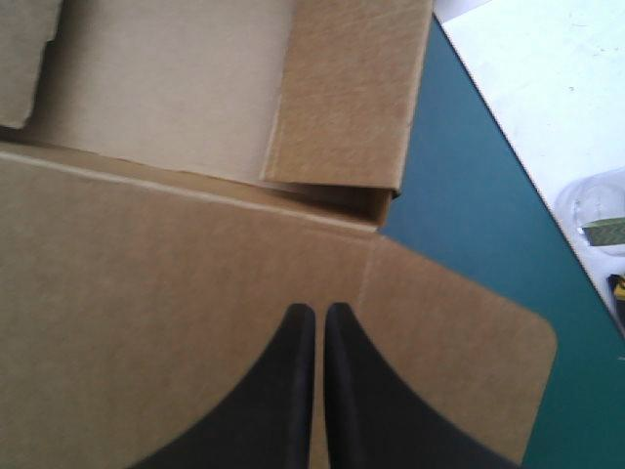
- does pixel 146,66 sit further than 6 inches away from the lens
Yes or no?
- yes
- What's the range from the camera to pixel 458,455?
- approx. 61 millimeters
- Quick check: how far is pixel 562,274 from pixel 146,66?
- approx. 314 millimeters
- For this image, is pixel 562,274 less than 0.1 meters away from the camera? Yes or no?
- no
